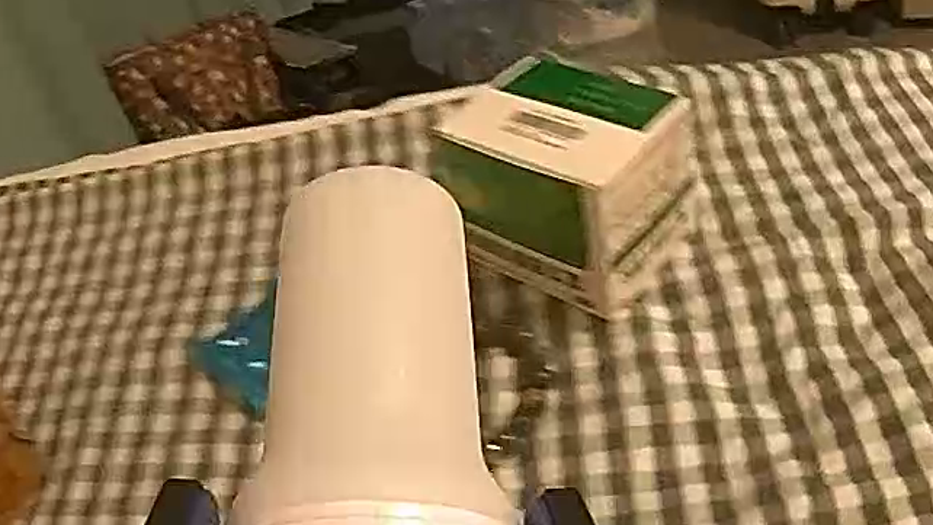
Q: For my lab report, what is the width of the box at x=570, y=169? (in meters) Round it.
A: 0.12m
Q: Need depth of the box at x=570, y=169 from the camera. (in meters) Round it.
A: 0.35m
